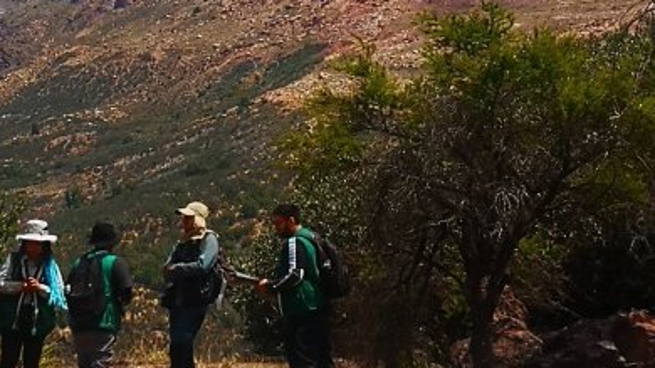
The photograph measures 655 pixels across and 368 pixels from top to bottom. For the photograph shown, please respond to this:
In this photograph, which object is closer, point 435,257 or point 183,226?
point 183,226

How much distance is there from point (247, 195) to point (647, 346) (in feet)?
149

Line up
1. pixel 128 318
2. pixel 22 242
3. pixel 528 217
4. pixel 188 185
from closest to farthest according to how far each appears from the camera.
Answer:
pixel 22 242
pixel 528 217
pixel 128 318
pixel 188 185

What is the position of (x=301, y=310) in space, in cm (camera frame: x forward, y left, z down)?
(1363, 24, 117)

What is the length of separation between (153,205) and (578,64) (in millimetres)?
48652

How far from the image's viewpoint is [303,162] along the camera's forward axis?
20.0m

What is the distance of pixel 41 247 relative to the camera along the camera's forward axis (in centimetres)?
1351

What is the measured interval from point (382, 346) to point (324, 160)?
8.63 feet

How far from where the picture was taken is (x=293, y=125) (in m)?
74.5

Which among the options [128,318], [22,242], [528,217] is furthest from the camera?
[128,318]

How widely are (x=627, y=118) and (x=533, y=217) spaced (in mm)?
1647

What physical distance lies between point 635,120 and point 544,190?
4.72 feet

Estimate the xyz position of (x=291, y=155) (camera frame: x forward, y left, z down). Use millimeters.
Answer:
(20533, 508, -401)

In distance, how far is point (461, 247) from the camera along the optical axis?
738 inches

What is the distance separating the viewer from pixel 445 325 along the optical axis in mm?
22774

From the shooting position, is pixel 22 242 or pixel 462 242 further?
pixel 462 242

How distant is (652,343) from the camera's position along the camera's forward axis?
16.9m

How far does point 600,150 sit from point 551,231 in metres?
2.54

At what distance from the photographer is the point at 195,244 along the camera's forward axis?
14.1m

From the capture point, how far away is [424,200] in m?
18.1

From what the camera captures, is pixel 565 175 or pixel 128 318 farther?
pixel 128 318

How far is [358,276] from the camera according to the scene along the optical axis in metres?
19.4

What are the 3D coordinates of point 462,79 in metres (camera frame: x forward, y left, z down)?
(19.05, -1.75, -1.35)
